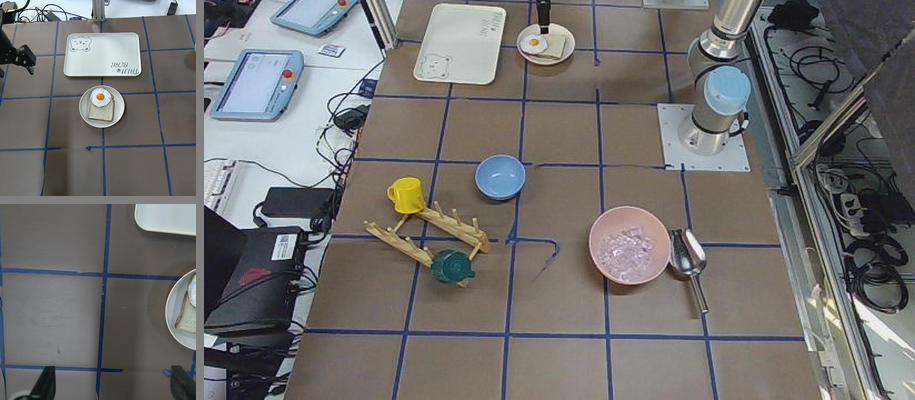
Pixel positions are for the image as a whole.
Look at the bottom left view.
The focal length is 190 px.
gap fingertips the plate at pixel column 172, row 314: 332 millimetres
